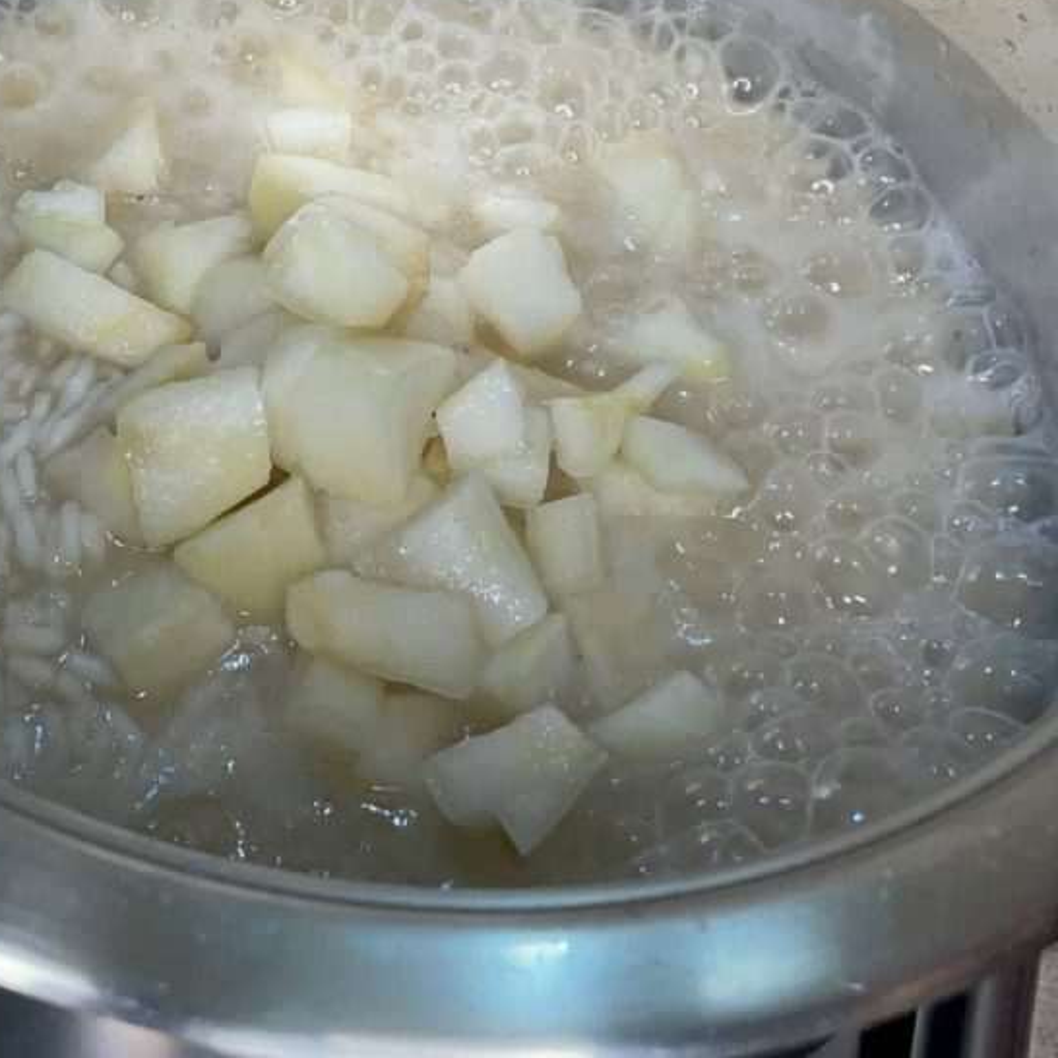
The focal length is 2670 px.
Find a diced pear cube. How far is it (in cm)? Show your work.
Position in the image: (388, 630)
Edge pixels: (287, 599), (483, 659)
Apparent size = sqrt((483 - 287)^2 + (659 - 599)^2) = 205 px
Real size: about 2.5 cm
Depth = focal length * real size / apparent size = 2670 * 2.5 / 205 = 32.6 cm
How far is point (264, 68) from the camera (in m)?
0.405
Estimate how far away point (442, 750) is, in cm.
32.3
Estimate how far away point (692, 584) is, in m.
0.350
